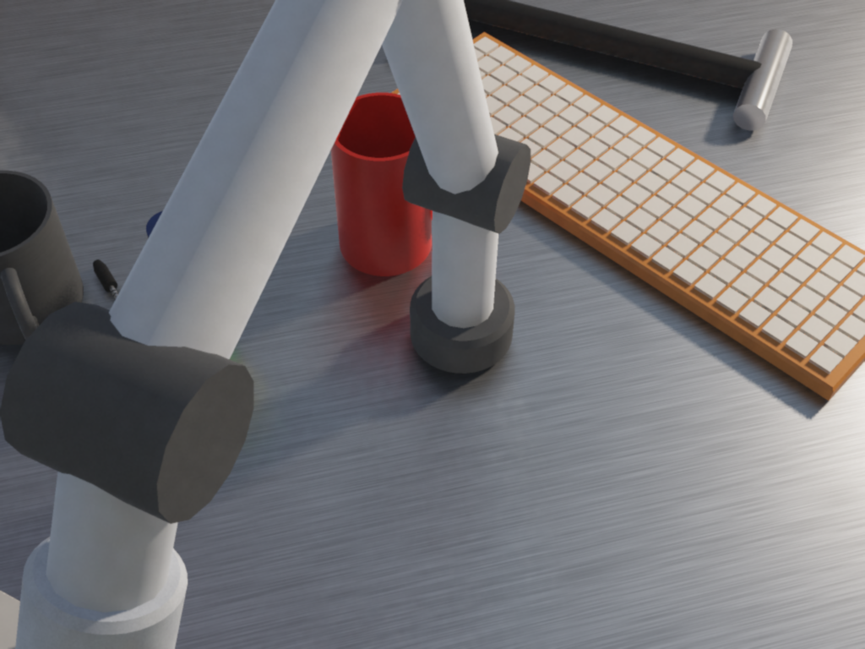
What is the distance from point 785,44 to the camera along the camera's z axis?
95.8cm

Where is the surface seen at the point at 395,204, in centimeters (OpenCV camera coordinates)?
(-2.5, -8.3, 76.3)

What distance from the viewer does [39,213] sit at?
0.785m

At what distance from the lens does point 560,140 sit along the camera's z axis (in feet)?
2.917

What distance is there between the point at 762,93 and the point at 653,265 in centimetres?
21.3

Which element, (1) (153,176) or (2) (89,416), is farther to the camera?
(1) (153,176)

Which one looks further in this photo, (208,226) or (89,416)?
(208,226)

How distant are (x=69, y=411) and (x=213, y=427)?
0.146ft

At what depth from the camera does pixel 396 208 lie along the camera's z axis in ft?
2.515

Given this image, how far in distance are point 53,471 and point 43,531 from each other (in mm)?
43

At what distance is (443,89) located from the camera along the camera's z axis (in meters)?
0.533

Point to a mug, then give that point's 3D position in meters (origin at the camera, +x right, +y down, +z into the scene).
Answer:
(376,190), at (-0.038, -0.091, 0.751)

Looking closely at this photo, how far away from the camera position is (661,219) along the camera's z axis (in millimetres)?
838

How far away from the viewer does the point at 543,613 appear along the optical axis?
65.2cm

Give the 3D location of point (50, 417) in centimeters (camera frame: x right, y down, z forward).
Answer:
(-11.9, 2.9, 34.2)

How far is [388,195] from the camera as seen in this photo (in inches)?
29.74

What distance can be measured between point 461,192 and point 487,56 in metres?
0.362

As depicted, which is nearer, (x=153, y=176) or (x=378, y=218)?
(x=378, y=218)

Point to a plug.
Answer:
[105,277]
